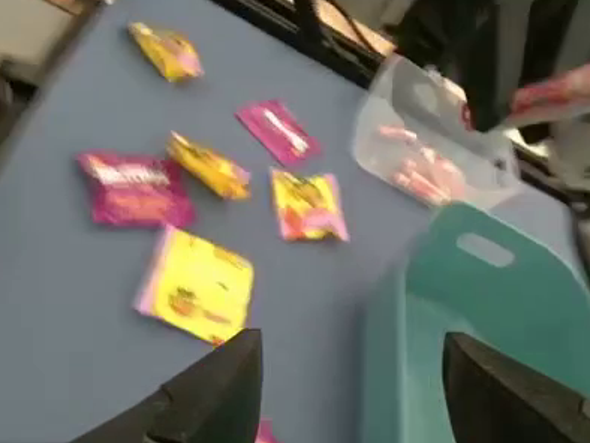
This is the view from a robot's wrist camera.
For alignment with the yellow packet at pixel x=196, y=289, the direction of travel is left.
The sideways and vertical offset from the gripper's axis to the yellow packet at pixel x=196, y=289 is 9.6 cm to the left and 8.8 cm down.
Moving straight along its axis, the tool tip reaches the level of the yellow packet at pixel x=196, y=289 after 23.3 cm.
